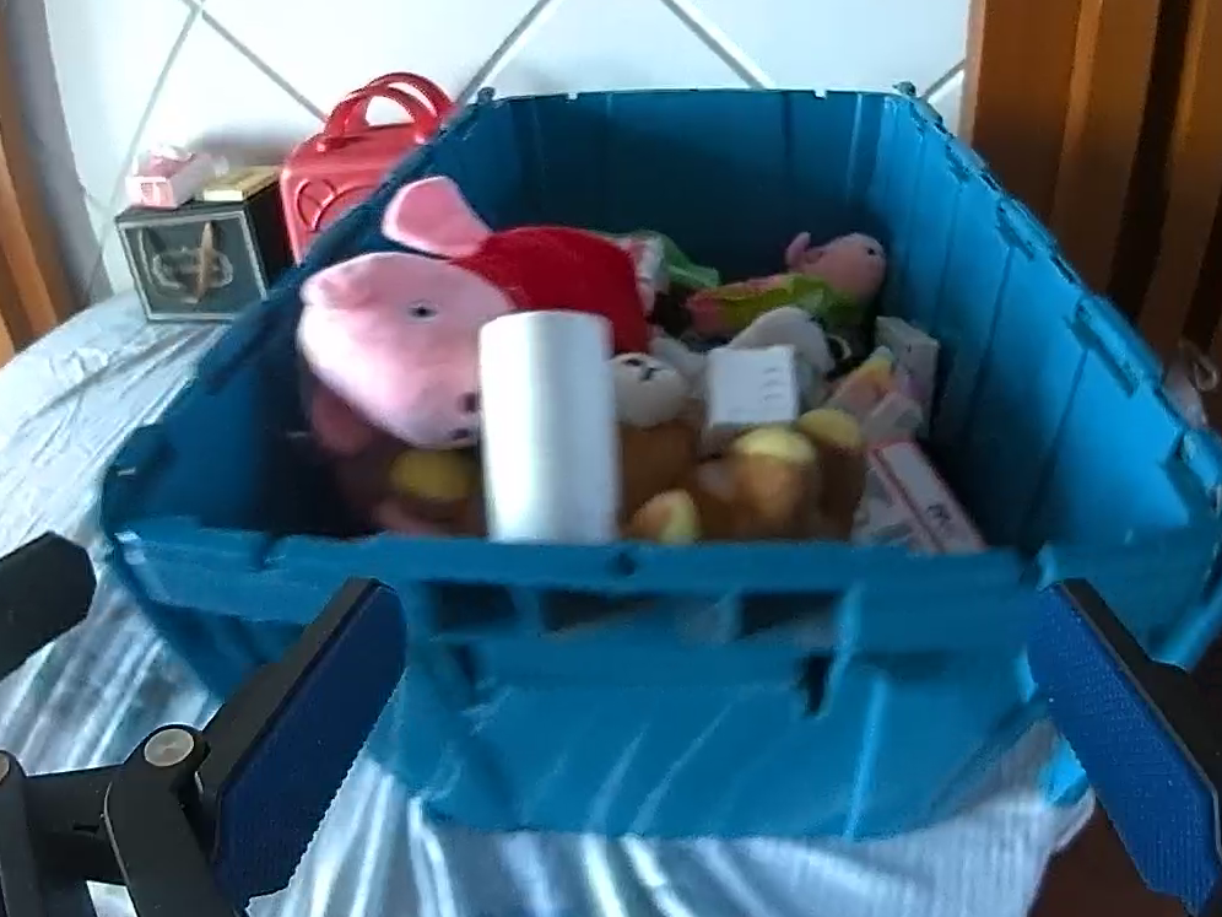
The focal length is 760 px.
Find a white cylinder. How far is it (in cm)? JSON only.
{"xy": [551, 457], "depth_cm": 24.9}
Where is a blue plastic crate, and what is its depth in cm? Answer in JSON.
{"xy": [722, 690], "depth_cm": 23.0}
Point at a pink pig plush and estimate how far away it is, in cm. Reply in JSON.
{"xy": [388, 335], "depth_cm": 27.1}
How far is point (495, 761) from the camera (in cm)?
28.6
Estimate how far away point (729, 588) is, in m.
0.20
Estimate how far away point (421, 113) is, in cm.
75.9
